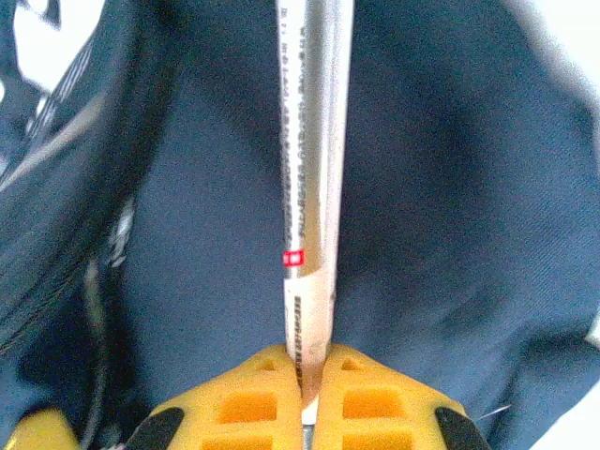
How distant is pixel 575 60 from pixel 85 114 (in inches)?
8.06

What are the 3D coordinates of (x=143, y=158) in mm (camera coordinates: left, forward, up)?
(78, 184, 35)

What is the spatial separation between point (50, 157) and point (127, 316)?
3.81 inches

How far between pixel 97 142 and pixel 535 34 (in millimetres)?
191

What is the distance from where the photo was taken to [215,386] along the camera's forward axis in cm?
7.1

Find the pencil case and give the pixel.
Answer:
(309, 141)

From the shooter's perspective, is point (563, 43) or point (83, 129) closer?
point (563, 43)

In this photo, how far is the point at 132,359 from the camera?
22.3 cm

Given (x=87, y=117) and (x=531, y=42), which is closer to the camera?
(x=531, y=42)

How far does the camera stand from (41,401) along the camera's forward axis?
0.176 meters

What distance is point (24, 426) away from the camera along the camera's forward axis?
16.4 centimetres

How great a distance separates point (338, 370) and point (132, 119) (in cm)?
15.4

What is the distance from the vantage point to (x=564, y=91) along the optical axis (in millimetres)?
134

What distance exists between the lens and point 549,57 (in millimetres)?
133

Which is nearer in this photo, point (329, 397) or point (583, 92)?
point (329, 397)

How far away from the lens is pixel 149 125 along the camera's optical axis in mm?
177

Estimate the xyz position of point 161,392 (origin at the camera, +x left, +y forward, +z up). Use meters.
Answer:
(0.085, 0.226, -0.101)

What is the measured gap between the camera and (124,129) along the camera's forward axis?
0.577 ft

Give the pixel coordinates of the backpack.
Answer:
[450, 187]
